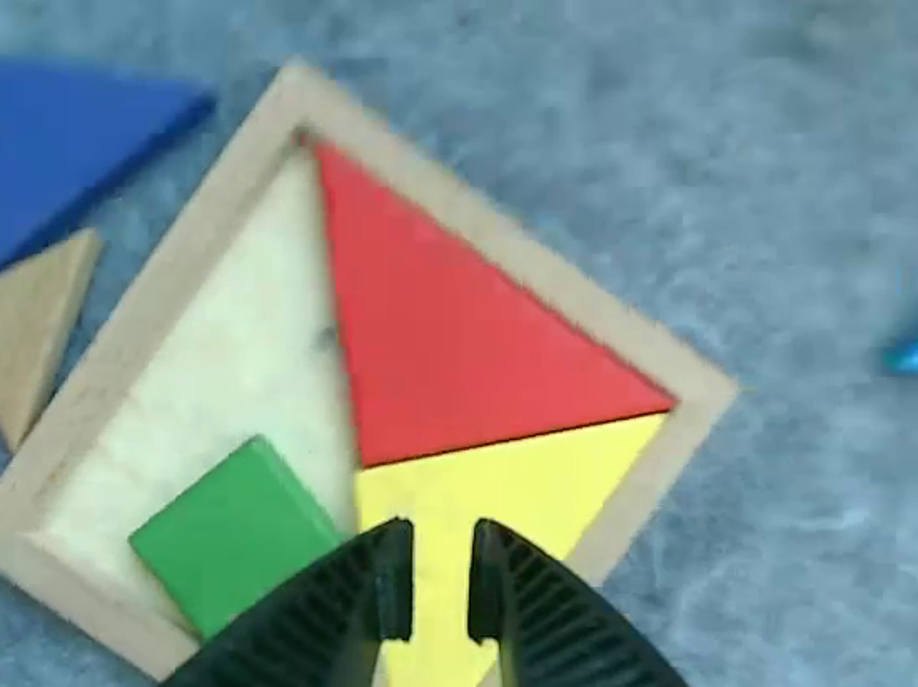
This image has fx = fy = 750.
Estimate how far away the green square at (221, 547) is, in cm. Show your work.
True span ≈ 3.5 cm
Edge pixels: (167, 590), (301, 485)
Span in pixels = √((301 − 167)² + (590 − 485)²) = 170 px
Distance from the camera = focal length × true span ÷ span in pixels = 750 × 3.5 ÷ 170 = 15.4 cm
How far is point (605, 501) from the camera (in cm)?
16.0
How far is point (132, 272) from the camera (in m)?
0.166
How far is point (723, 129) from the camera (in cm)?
16.8
